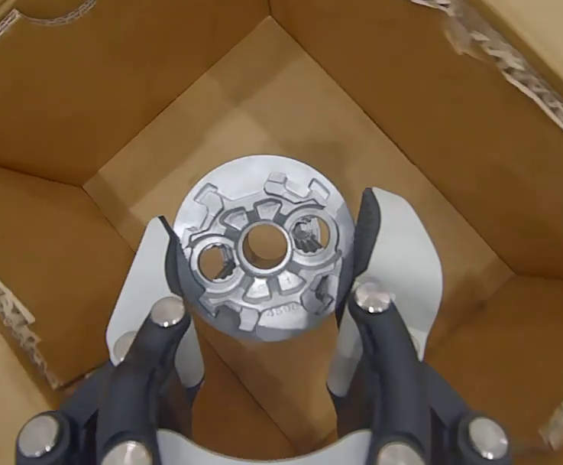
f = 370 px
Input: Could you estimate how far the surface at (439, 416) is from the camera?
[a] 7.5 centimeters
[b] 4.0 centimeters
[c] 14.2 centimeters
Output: a
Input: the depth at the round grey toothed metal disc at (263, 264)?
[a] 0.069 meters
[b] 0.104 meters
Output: b
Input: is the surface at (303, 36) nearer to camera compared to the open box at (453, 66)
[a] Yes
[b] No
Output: b
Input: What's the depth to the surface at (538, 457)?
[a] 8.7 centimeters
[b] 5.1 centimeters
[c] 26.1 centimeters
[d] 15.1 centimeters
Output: d
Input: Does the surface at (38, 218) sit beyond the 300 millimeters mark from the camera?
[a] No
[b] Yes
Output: a
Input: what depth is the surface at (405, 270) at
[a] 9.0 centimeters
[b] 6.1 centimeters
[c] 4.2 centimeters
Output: a
